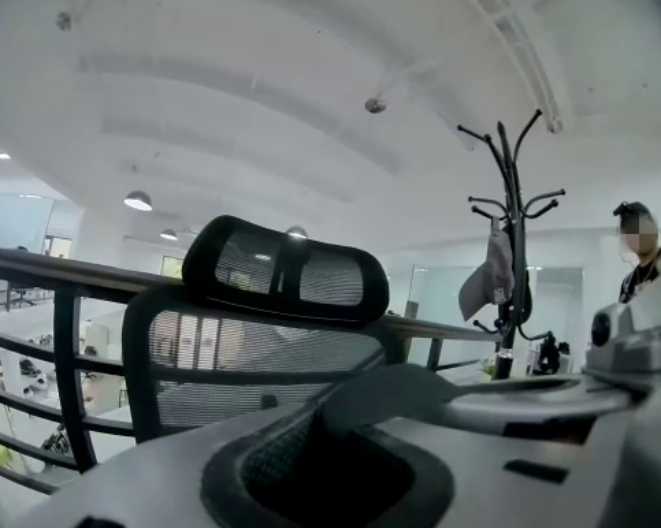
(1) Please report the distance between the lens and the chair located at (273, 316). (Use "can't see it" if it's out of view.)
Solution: 34 cm
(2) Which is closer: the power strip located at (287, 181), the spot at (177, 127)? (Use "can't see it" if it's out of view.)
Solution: can't see it
